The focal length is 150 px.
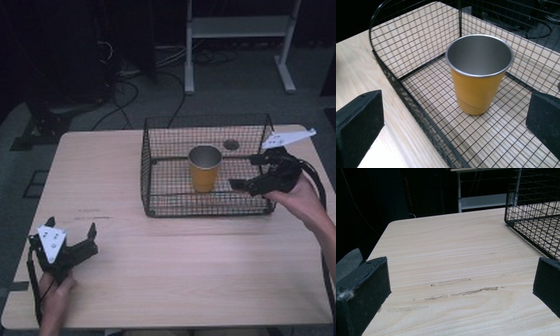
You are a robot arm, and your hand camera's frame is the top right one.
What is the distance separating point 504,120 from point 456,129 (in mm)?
83

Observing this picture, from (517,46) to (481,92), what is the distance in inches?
9.76

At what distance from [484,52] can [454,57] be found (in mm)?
51

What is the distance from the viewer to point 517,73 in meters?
0.329

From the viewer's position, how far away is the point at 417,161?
0.232m

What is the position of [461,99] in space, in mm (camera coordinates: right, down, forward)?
(21, 23, 237)

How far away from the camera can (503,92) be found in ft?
0.995

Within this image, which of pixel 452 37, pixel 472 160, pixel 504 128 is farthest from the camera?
pixel 452 37

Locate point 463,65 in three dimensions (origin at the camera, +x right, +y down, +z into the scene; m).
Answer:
(0.026, -0.031, 0.260)

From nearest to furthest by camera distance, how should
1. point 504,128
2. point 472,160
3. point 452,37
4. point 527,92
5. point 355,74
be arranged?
point 472,160, point 504,128, point 527,92, point 355,74, point 452,37

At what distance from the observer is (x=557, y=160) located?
0.729 feet

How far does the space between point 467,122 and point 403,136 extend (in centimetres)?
11.3

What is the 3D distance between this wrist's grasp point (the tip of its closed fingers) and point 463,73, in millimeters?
69

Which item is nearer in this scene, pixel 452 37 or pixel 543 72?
pixel 543 72

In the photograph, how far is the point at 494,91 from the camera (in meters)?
0.213

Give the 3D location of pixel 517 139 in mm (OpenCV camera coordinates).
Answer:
(108, 87, 242)

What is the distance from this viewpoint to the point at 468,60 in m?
0.258

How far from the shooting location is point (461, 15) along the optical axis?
34.0 cm

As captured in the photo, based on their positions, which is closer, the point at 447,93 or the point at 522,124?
the point at 522,124

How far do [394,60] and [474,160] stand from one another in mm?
301

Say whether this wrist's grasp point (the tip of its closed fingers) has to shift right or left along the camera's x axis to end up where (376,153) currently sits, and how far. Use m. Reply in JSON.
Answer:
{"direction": "left", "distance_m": 0.120}

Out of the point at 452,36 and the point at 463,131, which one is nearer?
the point at 463,131

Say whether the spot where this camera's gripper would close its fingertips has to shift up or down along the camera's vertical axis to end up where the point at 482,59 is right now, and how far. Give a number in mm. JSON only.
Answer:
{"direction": "up", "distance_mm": 47}

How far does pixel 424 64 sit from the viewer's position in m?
0.367

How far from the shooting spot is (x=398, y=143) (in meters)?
0.252

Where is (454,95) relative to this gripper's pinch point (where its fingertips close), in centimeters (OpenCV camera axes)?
(0.9, 1.7, 19.4)

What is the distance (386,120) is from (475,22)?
0.383 meters
